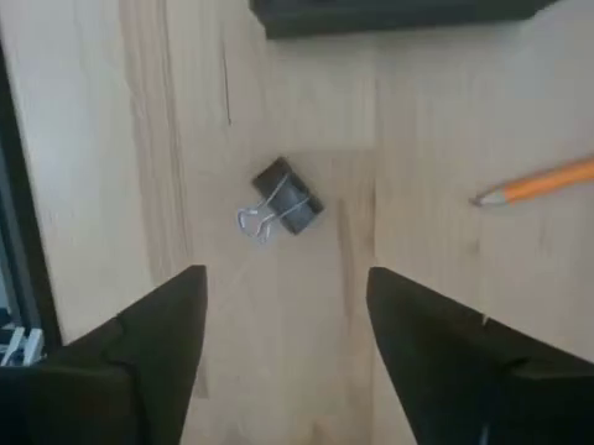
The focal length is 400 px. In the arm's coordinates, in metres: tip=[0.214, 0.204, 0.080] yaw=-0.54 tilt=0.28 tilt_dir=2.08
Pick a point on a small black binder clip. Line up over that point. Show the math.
Small black binder clip: at (282, 204)
Going straight down, the gripper lands at: (324, 223)
Error right in the picture ≈ -0.019 m
Error up in the picture ≈ 0.010 m
Picture right, in the arm's axes = (cos(yaw), sin(yaw)) = (cos(-0.54), sin(-0.54)) = (0.858, -0.514)
Picture up, in the arm's axes = (-sin(yaw), cos(yaw)) = (0.514, 0.858)
Move = error right · picture right + error up · picture up = -0.019 · (0.858, -0.514) + 0.010 · (0.514, 0.858) = (-0.011, 0.018) m
New position = tip + move = (0.214, 0.204) + (-0.011, 0.018) = (0.203, 0.222) m
Length of the move = √((-0.011)² + 0.018²) = 0.021 m
Lined up before the move (within 0.02 m)? 0.021 ≥ 0.02, so no
